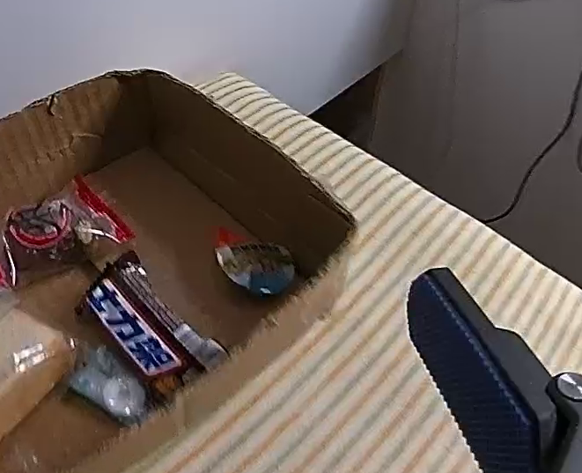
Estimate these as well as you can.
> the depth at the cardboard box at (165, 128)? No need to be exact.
31cm
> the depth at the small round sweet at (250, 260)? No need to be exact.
26cm
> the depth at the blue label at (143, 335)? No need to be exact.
23cm
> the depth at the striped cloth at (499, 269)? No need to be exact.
29cm
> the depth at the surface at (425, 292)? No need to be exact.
11cm
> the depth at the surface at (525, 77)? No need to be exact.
55cm
